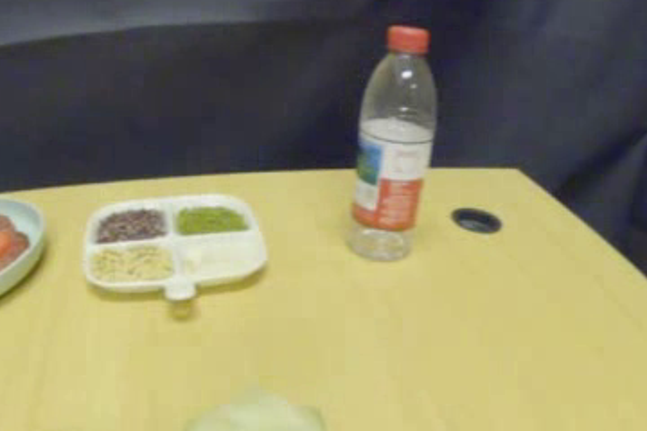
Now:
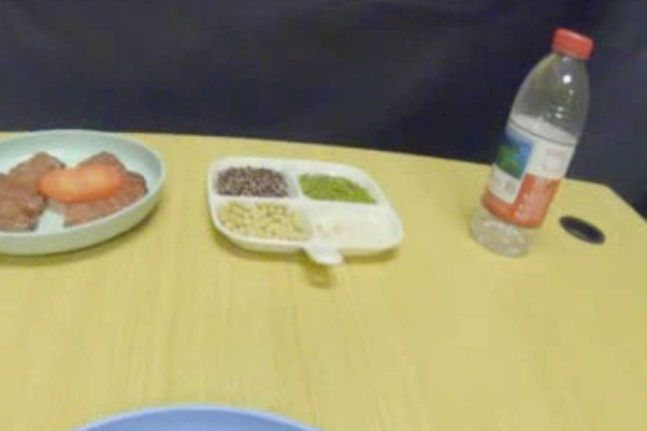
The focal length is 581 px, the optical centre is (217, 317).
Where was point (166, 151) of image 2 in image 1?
[51, 207]
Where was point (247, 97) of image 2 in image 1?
[142, 136]
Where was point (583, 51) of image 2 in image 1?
[420, 44]
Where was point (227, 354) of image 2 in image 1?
[83, 393]
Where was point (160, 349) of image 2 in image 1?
[27, 394]
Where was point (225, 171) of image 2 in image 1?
[106, 218]
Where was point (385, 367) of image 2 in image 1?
[231, 391]
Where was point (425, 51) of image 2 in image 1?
[309, 64]
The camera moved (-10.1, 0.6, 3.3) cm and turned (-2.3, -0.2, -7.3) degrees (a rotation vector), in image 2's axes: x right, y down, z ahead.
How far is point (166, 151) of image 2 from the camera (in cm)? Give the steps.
Match in image 1: (51, 207)
Lens distortion: too large to triangulate
Estimated depth ≈ 60.7 cm
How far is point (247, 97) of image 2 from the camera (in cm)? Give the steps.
Match in image 1: (142, 136)
Lens distortion: too large to triangulate
Estimated depth ≈ 72.3 cm
